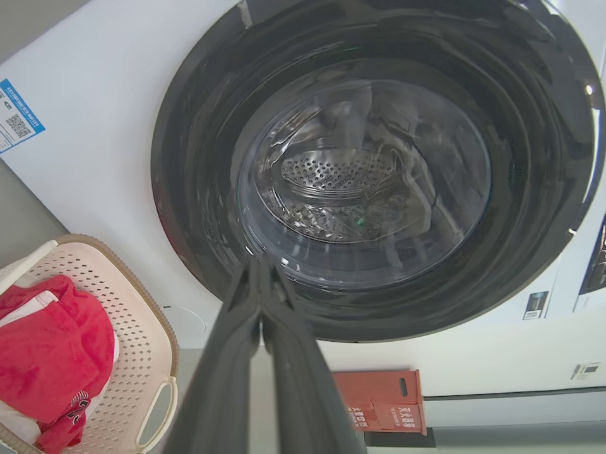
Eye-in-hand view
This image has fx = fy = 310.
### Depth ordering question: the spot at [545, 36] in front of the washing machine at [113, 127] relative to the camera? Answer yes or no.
yes

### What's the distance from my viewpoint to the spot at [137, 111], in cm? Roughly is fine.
Estimated at 32 centimeters.

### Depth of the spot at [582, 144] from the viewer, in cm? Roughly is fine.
That's 32 centimeters.

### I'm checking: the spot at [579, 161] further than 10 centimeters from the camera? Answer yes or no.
yes

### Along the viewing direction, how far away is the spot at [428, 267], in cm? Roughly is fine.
45 centimeters or so.

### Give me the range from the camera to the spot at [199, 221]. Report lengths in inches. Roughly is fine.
15 inches or so.

